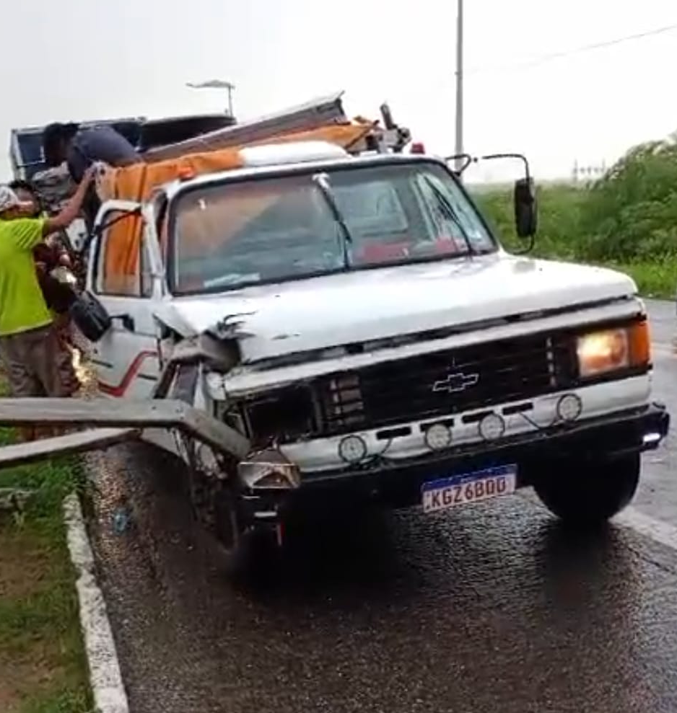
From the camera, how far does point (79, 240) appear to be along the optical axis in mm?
11340

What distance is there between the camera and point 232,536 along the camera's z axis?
6.26 m

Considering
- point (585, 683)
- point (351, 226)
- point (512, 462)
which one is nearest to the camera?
point (585, 683)

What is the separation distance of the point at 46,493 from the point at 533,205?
3.61 metres

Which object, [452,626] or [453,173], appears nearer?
[452,626]

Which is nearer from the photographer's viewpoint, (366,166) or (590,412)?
(590,412)

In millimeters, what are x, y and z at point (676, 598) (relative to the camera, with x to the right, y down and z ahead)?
(1487, 1066, 5916)

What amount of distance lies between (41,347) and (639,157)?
2828 centimetres

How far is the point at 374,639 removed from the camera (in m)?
5.77

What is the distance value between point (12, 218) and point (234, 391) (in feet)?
14.5

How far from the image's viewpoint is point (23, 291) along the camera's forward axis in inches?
372

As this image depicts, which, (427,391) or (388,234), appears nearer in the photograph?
(427,391)

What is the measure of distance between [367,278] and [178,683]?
2235 millimetres

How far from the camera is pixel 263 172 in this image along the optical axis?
7.45 meters

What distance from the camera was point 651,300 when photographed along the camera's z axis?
2245 cm

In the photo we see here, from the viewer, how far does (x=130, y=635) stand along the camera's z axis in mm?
6086

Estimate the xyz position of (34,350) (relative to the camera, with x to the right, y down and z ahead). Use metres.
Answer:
(-2.19, -0.05, 9.72)

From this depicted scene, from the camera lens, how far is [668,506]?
757 centimetres

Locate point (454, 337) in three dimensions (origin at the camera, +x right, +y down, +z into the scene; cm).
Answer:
(50, -8, 586)

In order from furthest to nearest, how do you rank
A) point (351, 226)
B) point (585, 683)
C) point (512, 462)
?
point (351, 226) > point (512, 462) > point (585, 683)

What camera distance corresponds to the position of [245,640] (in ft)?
19.4

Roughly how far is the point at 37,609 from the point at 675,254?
2696 cm

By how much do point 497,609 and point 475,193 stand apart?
3730 mm
